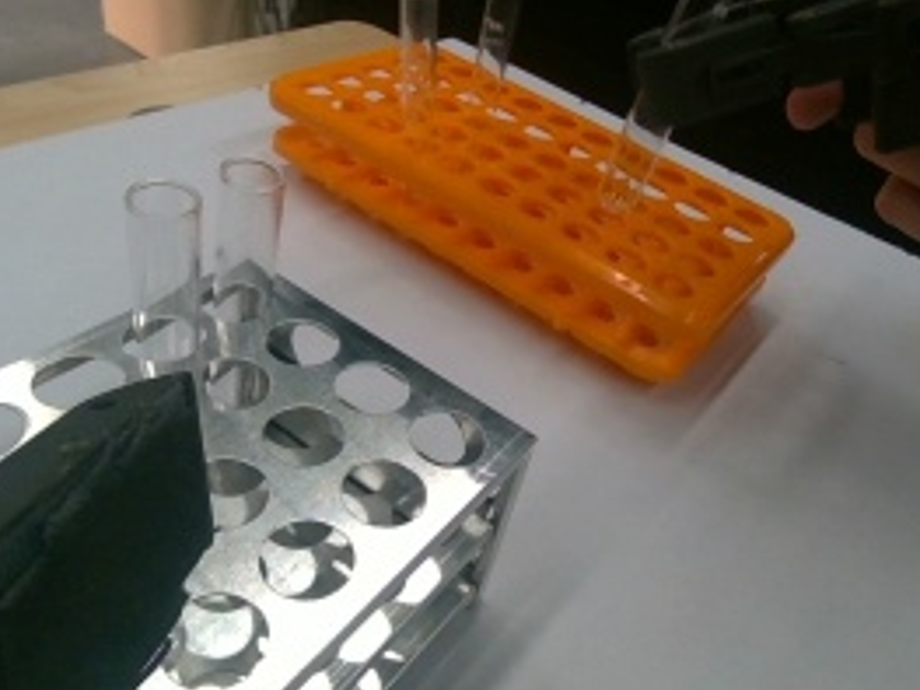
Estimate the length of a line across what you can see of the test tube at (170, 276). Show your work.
Physical span ≈ 1.4 cm
Opposite edges: (131, 276), (197, 276)
Span in pixels = 197 - 131 = 66 px
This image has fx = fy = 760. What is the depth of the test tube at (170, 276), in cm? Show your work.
Distance from the camera = focal length · physical span / span in pixels = 760 · 1.4 / 66 = 16.1 cm
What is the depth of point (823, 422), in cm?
33.9
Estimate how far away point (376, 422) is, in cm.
18.2
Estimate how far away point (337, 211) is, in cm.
38.2
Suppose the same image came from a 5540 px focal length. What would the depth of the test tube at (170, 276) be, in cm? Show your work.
Distance from the camera = focal length · physical span / span in pixels = 5540 · 1.4 / 66 = 117.5 cm
